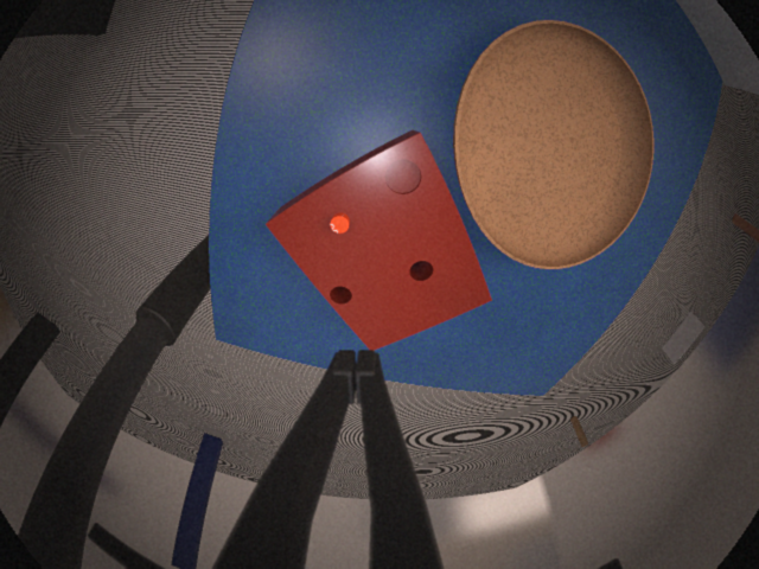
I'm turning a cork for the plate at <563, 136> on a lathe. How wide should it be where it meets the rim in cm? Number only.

27

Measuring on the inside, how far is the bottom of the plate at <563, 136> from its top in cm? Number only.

3

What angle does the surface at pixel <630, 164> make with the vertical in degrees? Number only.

58

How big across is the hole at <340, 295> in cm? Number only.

2

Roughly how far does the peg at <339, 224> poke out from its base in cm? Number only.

1

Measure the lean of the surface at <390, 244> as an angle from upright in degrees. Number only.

90

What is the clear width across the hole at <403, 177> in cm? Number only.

3

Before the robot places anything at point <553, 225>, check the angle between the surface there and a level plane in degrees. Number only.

1

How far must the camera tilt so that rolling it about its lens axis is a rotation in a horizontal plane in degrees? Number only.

35

